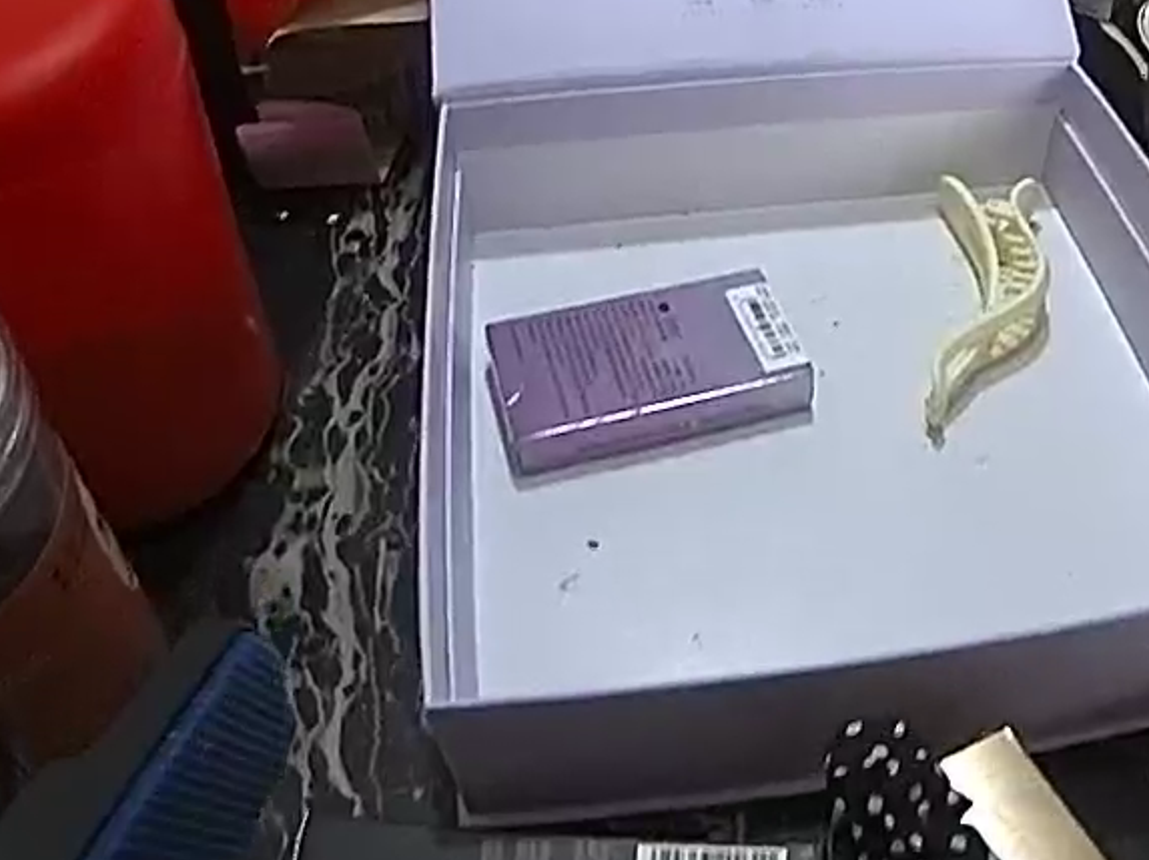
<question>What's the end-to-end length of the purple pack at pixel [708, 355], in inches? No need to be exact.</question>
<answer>4in</answer>
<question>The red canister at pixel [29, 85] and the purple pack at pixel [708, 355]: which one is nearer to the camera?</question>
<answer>The red canister</answer>
